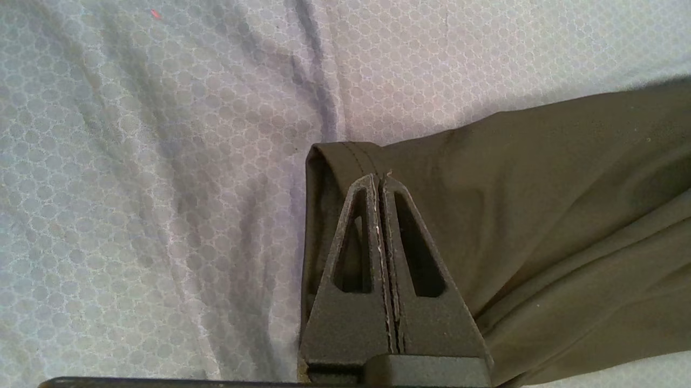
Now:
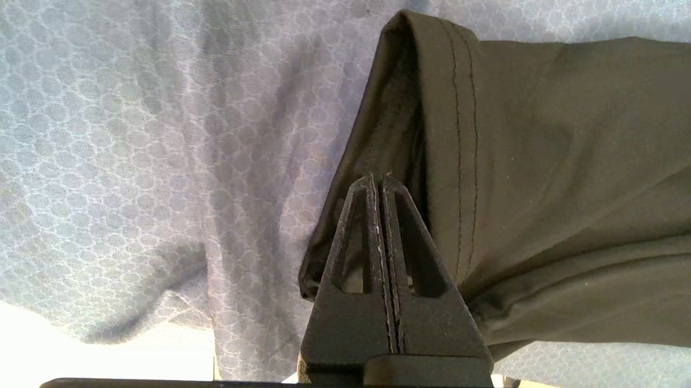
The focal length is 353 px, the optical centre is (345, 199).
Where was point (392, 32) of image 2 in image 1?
[312, 160]
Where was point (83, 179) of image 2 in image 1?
[94, 338]
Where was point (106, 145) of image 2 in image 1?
[111, 304]
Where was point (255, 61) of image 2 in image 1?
[218, 207]
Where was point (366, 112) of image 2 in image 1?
[314, 220]
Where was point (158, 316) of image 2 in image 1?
out of view
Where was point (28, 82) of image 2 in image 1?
[47, 270]
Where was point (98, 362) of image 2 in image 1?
out of view
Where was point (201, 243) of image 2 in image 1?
[203, 371]
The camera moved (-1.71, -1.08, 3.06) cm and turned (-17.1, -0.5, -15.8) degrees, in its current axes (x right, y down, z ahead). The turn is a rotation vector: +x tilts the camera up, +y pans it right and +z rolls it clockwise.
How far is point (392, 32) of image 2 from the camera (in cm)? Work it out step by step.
Same point in image 1: (312, 160)
Lens distortion: small
With the camera's turn undone = (312, 160) rotated by (17.1, 0.5, 15.8) degrees = (341, 40)
Parallax in x = 341 - 392 = -51 px
Pixels from centre = 341 - 345 = -4 px
Depth = (focal length * move right - pixels from centre * move ahead) / parallax = (353 * (-1.71) - (-4) * 3.06) / (-51) = (-603.63 - (-12.24)) / (-51) = -591.39 / (-51) = 11.6 cm
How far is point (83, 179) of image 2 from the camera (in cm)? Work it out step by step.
Same point in image 1: (94, 338)
Lens distortion: small
With the camera's turn undone = (94, 338) rotated by (17.1, 0.5, 15.8) degrees = (96, 159)
Parallax in y = 159 - 179 = -20 px
Pixels from centre = 159 - 199 = -40 px
Depth = (focal length * move down - pixels from centre * move ahead) / parallax = (353 * (-1.08) - (-40) * 3.06) / (-20) = (-381.24 - (-122.4)) / (-20) = -258.84 / (-20) = 12.9 cm
